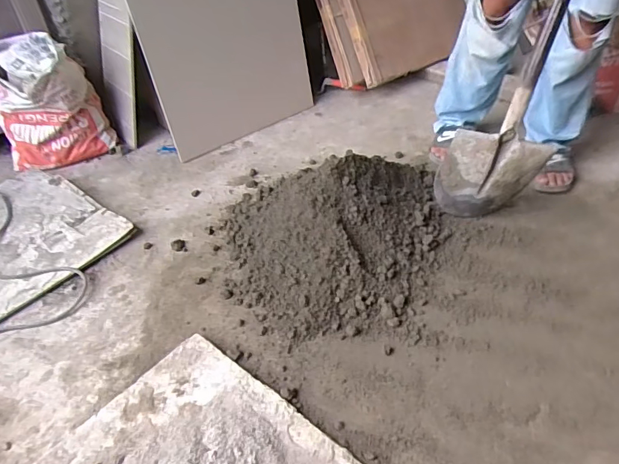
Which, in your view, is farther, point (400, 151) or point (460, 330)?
point (400, 151)

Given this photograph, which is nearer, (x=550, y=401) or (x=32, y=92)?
(x=550, y=401)

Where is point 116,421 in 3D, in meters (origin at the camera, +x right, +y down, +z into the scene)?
(-0.330, 0.324, 0.773)

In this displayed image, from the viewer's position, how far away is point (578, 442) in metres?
0.757

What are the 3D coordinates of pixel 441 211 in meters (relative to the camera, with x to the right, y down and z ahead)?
(0.344, -0.052, 1.201)

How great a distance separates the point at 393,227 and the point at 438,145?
464mm

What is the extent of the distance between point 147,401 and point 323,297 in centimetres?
39.8

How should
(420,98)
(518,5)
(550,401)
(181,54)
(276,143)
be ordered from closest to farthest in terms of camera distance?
(550,401) < (518,5) < (181,54) < (276,143) < (420,98)

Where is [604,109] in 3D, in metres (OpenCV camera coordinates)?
(1.006, -0.417, 1.581)

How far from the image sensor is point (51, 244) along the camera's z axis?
117.6 centimetres

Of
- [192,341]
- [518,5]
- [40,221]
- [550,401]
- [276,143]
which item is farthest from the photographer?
[276,143]

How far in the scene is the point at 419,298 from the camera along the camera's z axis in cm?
100.4

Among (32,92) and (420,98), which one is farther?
(420,98)

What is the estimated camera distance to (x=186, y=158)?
1.527 metres

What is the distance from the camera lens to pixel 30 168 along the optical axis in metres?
1.502

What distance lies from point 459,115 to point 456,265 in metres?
0.547

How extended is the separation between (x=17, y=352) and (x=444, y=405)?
0.835m

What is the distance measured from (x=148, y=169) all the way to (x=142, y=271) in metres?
0.506

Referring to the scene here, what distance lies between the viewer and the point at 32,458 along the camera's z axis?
72.3 centimetres

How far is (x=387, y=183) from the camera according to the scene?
118.8cm

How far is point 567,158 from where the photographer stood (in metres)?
1.272

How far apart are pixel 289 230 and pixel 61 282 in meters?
0.544

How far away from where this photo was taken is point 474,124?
1.403 metres
